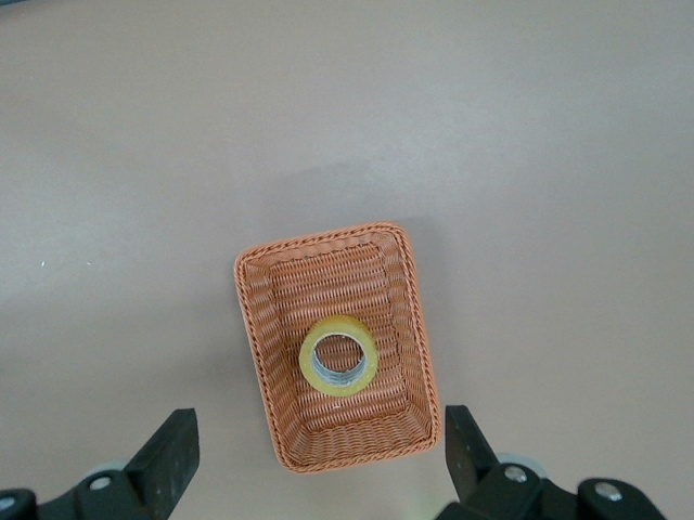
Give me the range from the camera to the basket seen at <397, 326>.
That's 0.625 m.
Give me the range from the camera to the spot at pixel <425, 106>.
That's 0.594 m.
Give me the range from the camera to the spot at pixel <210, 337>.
That's 0.638 m.
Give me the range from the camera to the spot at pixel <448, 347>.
That's 0.639 m.
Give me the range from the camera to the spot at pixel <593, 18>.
That's 0.576 m.
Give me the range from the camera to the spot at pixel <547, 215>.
That's 0.612 m.
